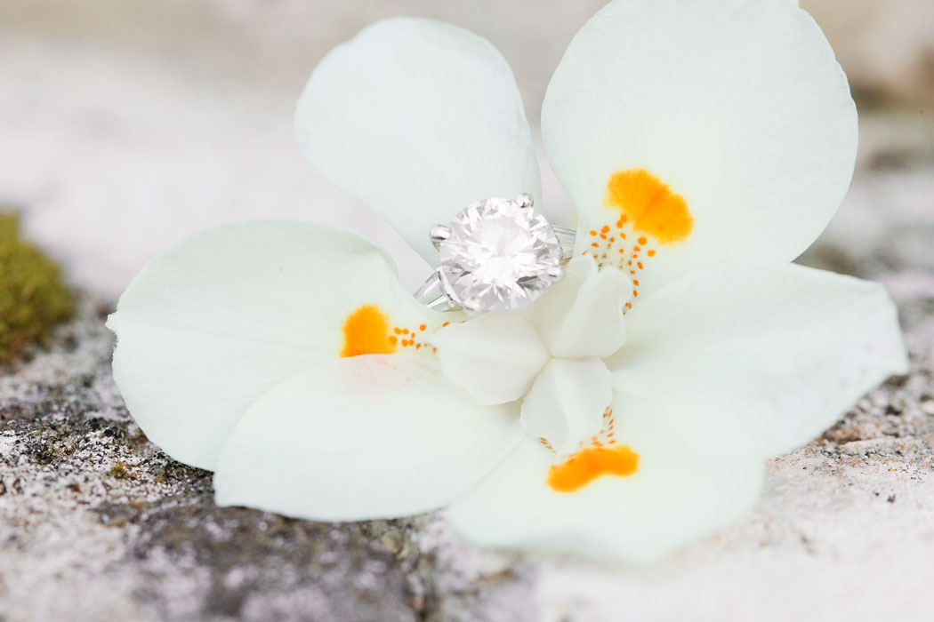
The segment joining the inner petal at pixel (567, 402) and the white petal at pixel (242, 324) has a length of 25 millimeters.
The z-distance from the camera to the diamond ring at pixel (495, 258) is 99 millimeters.
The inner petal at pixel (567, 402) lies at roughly 97 millimeters from the camera.
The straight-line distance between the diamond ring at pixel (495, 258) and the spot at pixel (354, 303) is 12 millimeters.
